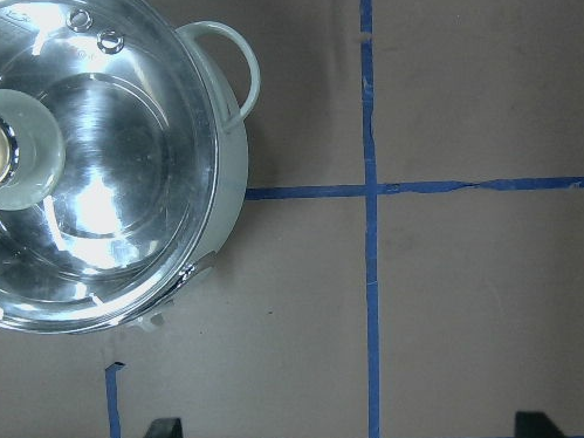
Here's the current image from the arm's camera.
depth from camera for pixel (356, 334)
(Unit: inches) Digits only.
19.4

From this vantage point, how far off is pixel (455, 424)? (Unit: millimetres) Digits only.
495

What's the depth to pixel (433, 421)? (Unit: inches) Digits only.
19.5

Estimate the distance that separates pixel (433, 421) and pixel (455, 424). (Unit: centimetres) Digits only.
2.1

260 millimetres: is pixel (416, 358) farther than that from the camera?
Yes

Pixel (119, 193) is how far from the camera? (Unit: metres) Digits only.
0.427

